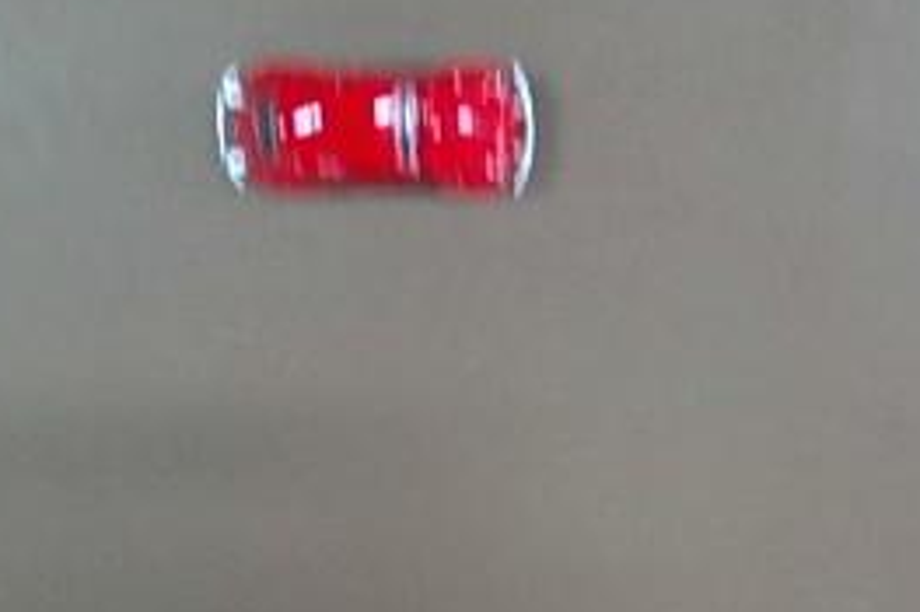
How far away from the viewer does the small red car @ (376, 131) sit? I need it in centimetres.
48.9 cm
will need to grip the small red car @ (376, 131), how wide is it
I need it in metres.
0.044 m
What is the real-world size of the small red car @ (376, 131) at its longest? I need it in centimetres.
12.1 cm
